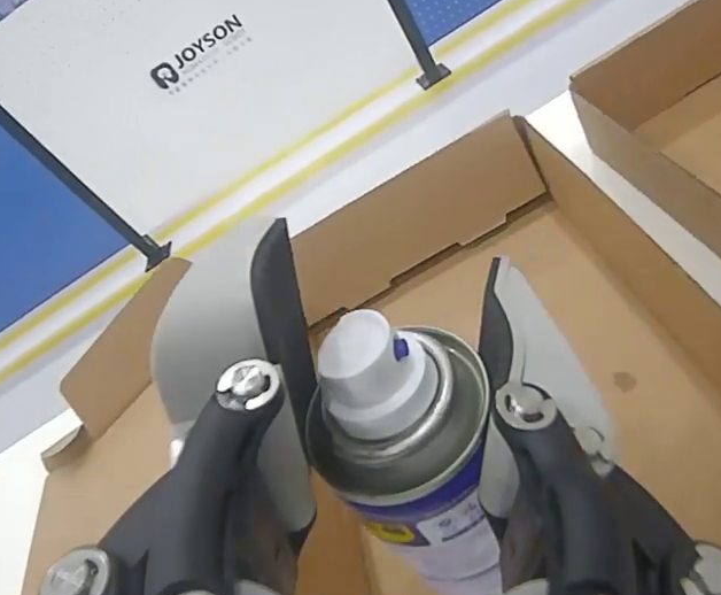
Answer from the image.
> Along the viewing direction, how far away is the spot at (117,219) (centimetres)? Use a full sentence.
The spot at (117,219) lies at roughly 242 cm from the camera.
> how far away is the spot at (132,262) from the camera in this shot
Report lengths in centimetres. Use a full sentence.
Looking through the camera, the spot at (132,262) is about 255 cm away.
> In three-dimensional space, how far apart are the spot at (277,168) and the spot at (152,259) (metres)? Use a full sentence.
The real-world distance between the spot at (277,168) and the spot at (152,259) is approximately 0.68 m.
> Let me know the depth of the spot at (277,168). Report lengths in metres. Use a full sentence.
The depth of the spot at (277,168) is 2.40 m.
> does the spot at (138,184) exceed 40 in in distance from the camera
yes
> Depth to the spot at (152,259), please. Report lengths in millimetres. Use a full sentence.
Measured from the camera, the spot at (152,259) is 2458 mm away.
